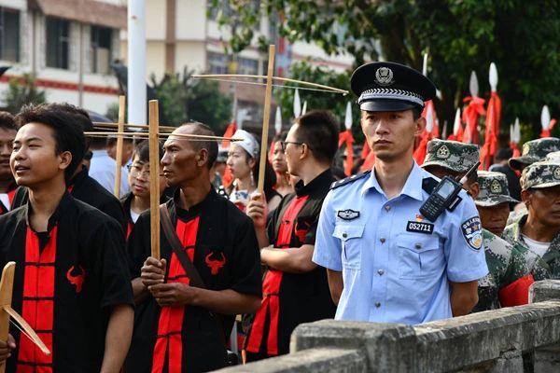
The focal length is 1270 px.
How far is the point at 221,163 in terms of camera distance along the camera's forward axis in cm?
1425

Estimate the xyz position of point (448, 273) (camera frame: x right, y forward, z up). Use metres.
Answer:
(0.69, 5.20, -0.36)

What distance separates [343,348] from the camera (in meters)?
4.13

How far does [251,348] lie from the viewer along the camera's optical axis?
293 inches

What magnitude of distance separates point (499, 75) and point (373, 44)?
284cm

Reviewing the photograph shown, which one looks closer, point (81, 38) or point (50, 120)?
point (50, 120)

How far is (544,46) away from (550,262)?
11.8 meters

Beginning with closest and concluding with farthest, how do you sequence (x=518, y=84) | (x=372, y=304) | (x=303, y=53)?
(x=372, y=304), (x=518, y=84), (x=303, y=53)

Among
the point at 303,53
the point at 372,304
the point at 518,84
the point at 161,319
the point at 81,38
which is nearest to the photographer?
the point at 372,304

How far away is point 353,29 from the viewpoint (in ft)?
65.3

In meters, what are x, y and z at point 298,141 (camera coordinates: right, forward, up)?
(0.11, 7.72, 0.27)

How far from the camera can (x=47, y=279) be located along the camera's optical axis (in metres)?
5.12

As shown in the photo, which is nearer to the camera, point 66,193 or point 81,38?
point 66,193

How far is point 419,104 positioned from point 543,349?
1.39 metres

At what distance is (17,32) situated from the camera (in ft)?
132

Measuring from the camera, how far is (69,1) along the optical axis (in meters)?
42.8

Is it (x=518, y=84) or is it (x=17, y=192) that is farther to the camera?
(x=518, y=84)

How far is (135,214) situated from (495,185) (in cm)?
219

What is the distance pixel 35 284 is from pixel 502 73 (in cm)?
1472

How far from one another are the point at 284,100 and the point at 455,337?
14.3 meters

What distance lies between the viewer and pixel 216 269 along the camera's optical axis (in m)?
6.28

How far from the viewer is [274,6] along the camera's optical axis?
66.1 ft

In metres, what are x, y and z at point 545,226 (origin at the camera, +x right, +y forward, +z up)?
(1.50, 7.20, -0.22)
